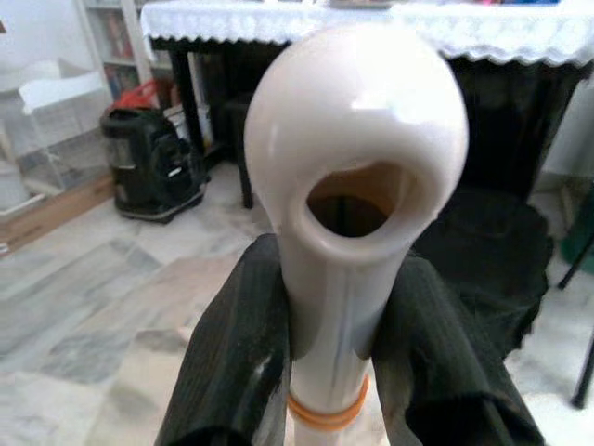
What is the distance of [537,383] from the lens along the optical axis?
2.846 ft

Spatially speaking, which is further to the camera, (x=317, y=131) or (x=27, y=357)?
(x=27, y=357)

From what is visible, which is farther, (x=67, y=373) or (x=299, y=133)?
(x=67, y=373)

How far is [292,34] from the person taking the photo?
1.081 metres

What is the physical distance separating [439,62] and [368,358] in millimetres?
67

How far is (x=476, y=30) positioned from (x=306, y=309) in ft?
3.441

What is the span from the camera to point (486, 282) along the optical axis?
0.829 m

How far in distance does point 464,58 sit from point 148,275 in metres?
1.082

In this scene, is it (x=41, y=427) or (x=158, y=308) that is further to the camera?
(x=158, y=308)

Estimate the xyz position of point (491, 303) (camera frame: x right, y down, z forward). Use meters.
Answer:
(0.399, 0.171, 0.802)

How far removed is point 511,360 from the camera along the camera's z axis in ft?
3.008

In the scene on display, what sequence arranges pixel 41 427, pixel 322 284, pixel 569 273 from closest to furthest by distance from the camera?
pixel 322 284 → pixel 41 427 → pixel 569 273

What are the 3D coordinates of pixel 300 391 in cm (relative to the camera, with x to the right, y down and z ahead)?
(0.0, 4.2, 9.4)

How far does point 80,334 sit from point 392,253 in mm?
1144

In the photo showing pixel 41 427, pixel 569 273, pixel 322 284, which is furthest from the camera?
pixel 569 273

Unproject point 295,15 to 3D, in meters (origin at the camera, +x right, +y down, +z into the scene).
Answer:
(-0.016, -0.568, 1.053)

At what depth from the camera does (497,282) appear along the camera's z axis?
82.6 cm

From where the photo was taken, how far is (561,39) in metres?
0.861

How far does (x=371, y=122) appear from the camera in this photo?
0.070 m

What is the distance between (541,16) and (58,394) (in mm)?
1380

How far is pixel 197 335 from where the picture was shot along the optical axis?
0.238ft

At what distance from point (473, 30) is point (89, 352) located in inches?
48.18

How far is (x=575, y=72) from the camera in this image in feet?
2.910
